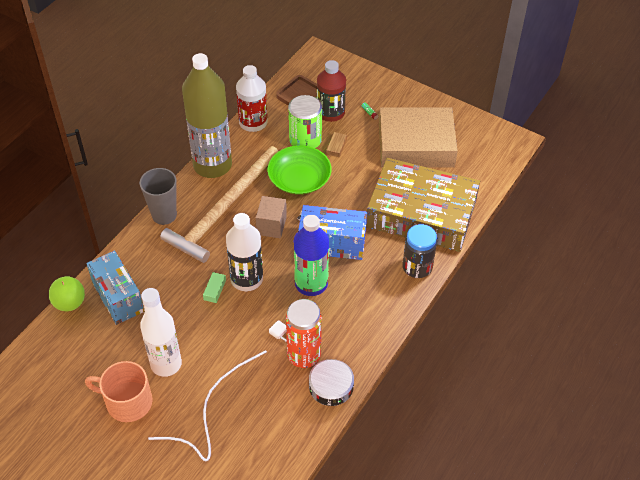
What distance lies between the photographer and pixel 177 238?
2033mm

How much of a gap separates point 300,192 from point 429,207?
0.921ft

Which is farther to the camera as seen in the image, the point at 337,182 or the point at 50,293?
the point at 337,182

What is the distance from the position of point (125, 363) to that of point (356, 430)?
1.076 m

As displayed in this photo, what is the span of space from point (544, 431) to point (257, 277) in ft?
3.812

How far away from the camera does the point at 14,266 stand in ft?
10.033

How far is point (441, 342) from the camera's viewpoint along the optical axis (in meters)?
2.898

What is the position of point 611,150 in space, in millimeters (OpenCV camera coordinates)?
(1006, -309, 3375)

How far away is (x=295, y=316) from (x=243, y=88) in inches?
24.83

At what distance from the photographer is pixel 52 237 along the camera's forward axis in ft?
10.265

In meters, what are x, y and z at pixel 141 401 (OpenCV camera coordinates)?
(-0.324, 0.293, 1.773)

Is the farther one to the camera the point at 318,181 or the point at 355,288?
the point at 318,181

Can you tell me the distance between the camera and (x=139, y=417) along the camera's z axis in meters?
1.805

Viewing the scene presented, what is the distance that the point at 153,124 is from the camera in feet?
11.277

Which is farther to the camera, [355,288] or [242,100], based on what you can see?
[242,100]

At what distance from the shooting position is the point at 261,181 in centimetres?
216.5

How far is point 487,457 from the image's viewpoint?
2675 mm
